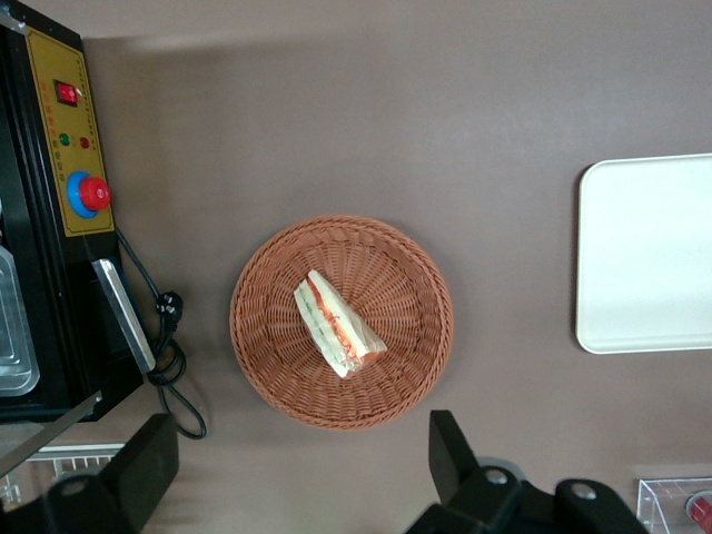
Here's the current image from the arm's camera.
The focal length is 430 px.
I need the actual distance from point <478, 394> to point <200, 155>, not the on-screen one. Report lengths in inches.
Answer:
20.6
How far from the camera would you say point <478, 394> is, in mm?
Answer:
636
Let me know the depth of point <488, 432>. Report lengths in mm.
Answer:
646
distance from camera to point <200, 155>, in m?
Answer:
0.590
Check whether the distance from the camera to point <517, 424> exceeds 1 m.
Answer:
No
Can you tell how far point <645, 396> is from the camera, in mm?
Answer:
623
